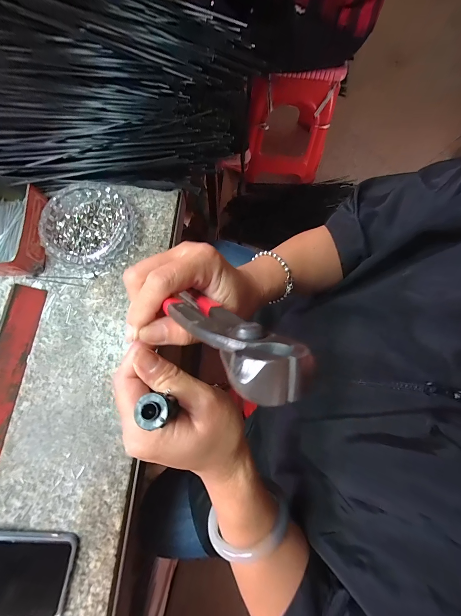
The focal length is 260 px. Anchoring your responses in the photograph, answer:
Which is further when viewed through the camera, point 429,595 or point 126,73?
point 126,73

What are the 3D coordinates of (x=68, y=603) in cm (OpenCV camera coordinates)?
(-17.4, 31.9, 28.1)

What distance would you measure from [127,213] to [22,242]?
0.442 feet

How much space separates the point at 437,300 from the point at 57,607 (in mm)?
478

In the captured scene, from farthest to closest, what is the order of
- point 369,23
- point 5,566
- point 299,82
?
point 299,82 → point 369,23 → point 5,566

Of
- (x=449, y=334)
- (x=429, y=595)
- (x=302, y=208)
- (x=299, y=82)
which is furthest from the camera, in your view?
(x=302, y=208)

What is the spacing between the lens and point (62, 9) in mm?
359

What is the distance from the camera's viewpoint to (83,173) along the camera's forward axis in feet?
1.22

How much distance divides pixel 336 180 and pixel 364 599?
148.1 centimetres

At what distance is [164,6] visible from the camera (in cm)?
38.6

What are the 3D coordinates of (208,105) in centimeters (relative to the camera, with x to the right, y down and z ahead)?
(-3.5, -32.3, 41.7)

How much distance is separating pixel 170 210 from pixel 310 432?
346 mm

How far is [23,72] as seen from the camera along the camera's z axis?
360 mm

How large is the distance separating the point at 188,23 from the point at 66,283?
0.43 m

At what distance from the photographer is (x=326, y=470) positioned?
0.24 m

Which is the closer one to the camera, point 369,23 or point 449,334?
point 449,334

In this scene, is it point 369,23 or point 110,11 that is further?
point 369,23

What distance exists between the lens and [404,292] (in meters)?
0.22

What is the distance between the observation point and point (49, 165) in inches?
14.14

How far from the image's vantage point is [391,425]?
0.612 ft

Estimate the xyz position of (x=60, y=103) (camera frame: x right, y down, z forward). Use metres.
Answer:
(-0.241, -0.289, 0.369)

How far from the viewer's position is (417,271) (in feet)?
0.69

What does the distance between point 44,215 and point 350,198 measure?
0.41 m
